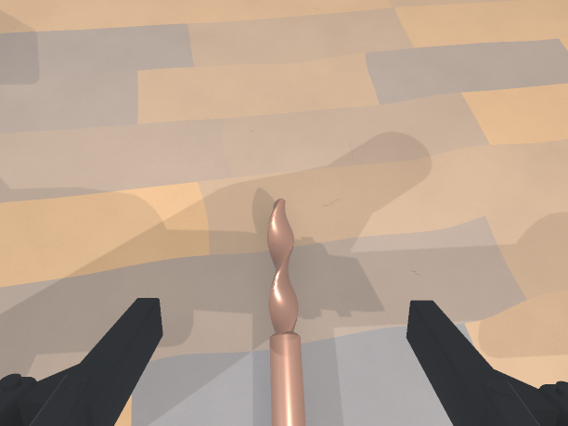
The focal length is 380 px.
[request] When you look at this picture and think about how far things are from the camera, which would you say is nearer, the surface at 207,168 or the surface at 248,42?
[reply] the surface at 207,168
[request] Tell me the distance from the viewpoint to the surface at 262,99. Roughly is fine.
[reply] 21 cm
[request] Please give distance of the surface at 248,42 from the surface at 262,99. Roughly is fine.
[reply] 5 cm
